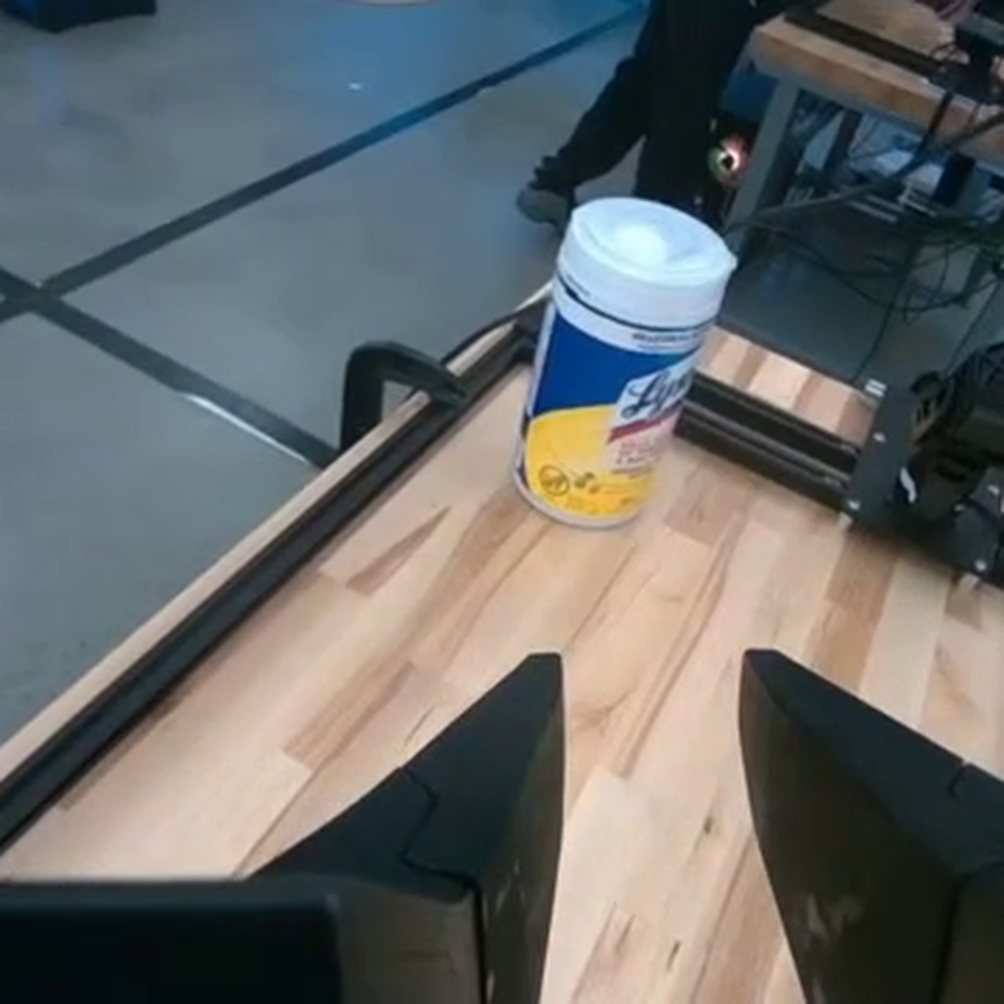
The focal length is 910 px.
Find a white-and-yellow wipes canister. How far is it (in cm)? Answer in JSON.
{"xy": [620, 366], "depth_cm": 57.2}
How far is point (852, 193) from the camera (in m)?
2.786
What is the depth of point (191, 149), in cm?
267.7
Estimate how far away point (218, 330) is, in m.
2.119
